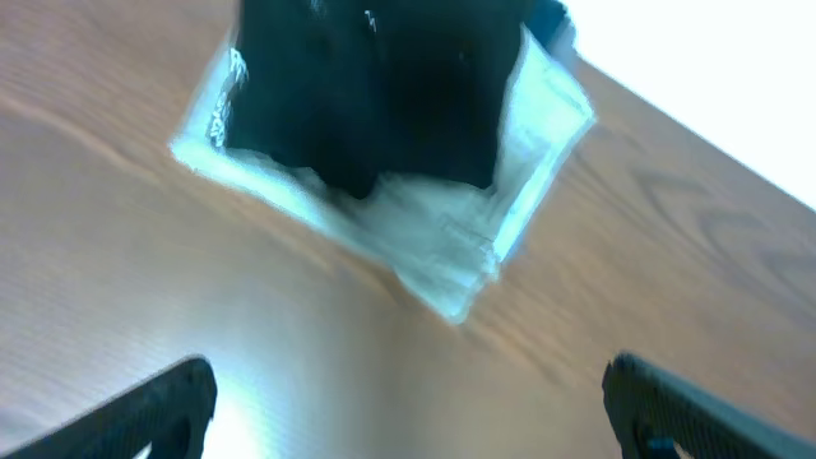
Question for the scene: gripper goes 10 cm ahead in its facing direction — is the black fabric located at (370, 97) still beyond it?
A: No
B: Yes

B

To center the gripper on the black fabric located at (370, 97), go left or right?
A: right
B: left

B

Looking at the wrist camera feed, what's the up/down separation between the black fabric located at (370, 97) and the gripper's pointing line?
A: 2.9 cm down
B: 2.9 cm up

B

